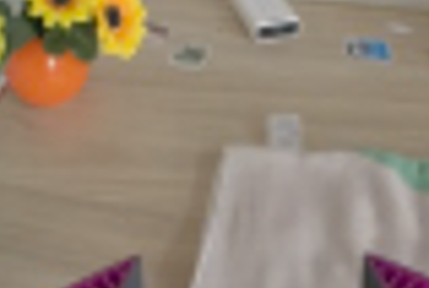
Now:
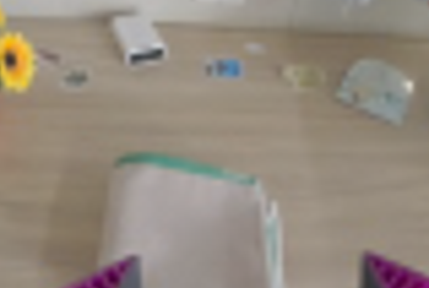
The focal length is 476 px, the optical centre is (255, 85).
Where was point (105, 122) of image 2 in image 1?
[229, 106]
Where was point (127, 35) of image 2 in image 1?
[253, 7]
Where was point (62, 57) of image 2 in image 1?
[172, 30]
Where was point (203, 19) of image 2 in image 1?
out of view
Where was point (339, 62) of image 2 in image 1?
out of view
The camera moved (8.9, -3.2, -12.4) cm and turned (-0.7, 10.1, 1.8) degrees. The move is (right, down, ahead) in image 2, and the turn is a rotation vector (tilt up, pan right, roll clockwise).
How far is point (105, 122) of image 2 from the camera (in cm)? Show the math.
In image 1: (229, 106)
Lens distortion: too large to triangulate
Estimated depth ≈ 64.6 cm
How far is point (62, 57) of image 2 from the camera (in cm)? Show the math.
In image 1: (172, 30)
Lens distortion: too large to triangulate
Estimated depth ≈ 74.1 cm
